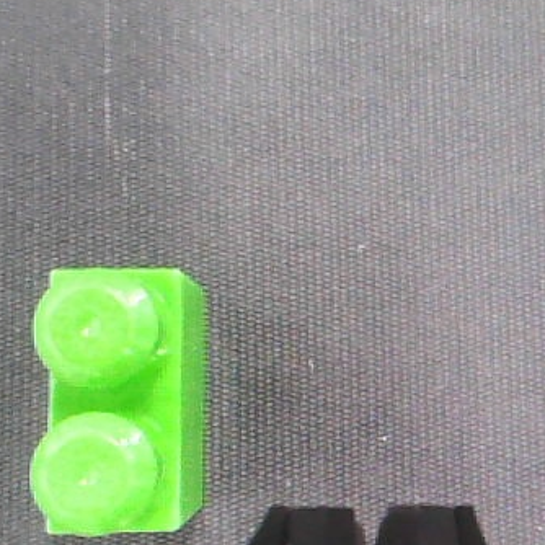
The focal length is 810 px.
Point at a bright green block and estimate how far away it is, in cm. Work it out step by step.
Pixel: (119, 333)
Edge pixels: (116, 531), (122, 270)
Size in the image = sqrt((122 - 116)^2 + (531 - 270)^2) = 261 px
True size ≈ 5.8 cm
Distance = focal length * true size / size in the image = 810 * 5.8 / 261 = 18.0 cm
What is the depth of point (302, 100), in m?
0.232
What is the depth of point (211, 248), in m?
0.229
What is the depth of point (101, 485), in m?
0.175
